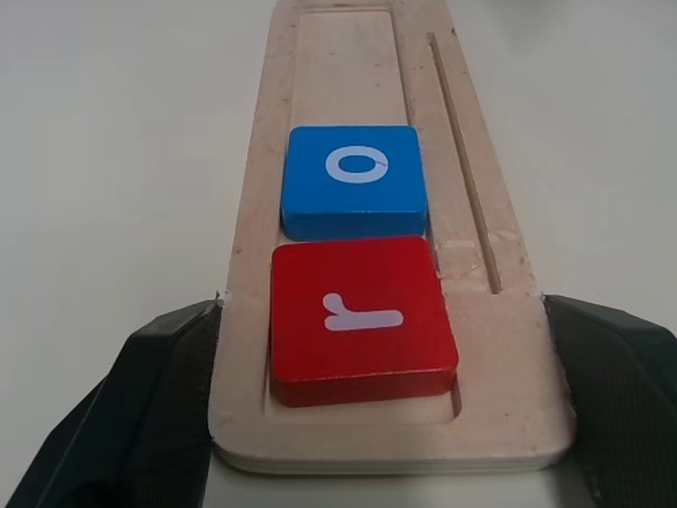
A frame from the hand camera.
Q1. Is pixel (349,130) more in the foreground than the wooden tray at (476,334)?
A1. nope

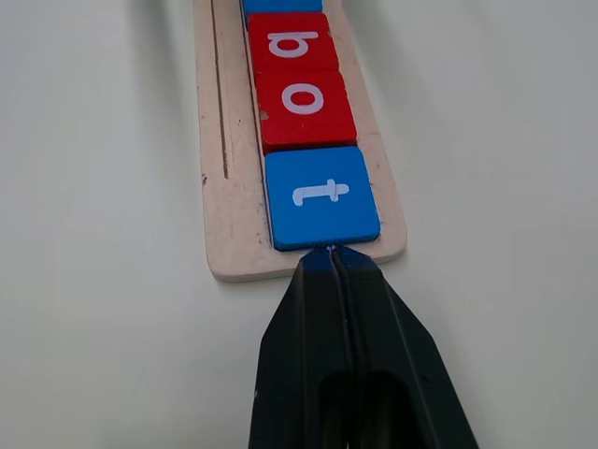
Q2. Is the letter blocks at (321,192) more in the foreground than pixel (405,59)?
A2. yep

